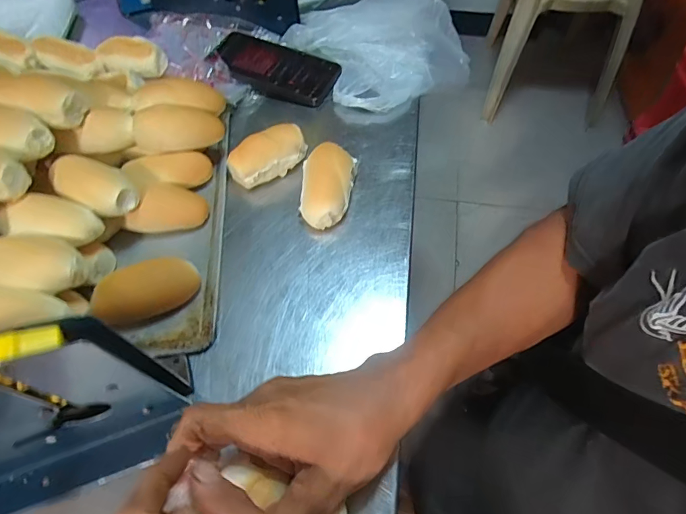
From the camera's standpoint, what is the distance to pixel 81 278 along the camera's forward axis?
33.8 centimetres

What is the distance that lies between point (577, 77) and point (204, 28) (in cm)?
140.1

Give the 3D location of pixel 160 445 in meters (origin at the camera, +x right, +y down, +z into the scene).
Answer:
(-0.133, 0.138, 0.300)

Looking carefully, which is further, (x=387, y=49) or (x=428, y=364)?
(x=387, y=49)

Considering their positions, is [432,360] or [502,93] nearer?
[432,360]

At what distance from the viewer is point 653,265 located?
0.21 meters

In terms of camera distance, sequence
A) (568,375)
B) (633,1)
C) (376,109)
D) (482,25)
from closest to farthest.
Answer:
1. (568,375)
2. (376,109)
3. (633,1)
4. (482,25)

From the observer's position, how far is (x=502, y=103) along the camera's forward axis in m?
1.40

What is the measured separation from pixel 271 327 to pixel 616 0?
1326 millimetres

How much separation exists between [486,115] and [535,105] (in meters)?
0.17

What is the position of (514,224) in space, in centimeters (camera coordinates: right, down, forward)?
(51.9, -9.9, 124.1)

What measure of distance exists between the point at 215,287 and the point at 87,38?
51.9cm

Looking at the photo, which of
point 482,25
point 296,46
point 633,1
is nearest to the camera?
point 296,46

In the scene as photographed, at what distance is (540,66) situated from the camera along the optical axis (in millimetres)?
1413

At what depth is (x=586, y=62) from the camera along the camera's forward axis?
55.84 inches

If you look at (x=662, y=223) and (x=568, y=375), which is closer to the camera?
(x=662, y=223)

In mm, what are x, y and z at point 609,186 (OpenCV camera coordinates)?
(176, -47, 271)

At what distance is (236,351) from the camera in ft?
1.15

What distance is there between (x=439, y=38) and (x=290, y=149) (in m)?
0.27

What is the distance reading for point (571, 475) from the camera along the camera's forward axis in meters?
0.28

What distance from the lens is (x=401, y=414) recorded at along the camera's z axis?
9.71 inches

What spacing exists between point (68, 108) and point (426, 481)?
0.49m

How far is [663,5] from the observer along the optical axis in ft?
3.68
